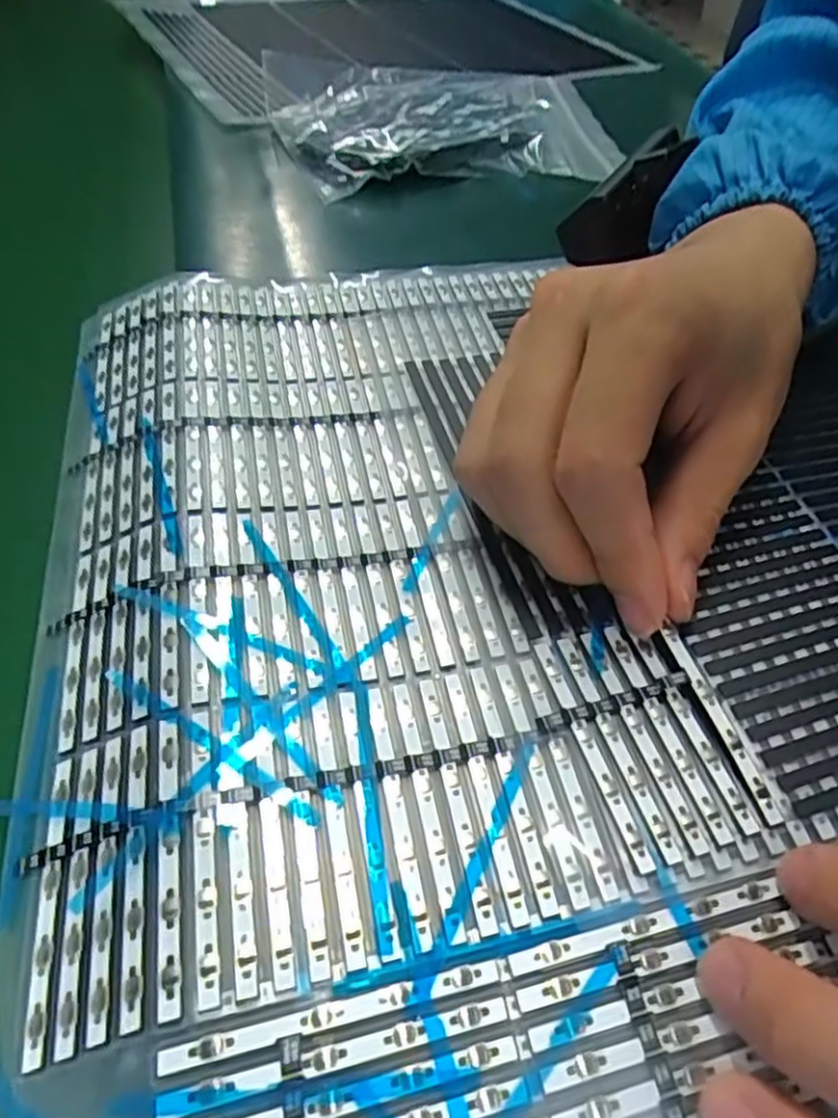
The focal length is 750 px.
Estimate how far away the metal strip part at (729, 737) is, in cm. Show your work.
Endpoints: (669, 630), (782, 823)
Real size ≈ 5.4 cm
Size in the image = sqrt((782 - 669)^2 + (823 - 630)^2) = 224 px
Depth = focal length * real size / size in the image = 750 * 5.4 / 224 = 18.1 cm
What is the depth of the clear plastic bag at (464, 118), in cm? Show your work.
Endpoints: (270, 125), (622, 157)
Real size ≈ 19.7 cm
Size in the image = sqrt((622 - 270)^2 + (157 - 125)^2) = 353 px
Depth = focal length * real size / size in the image = 750 * 19.7 / 353 = 41.9 cm
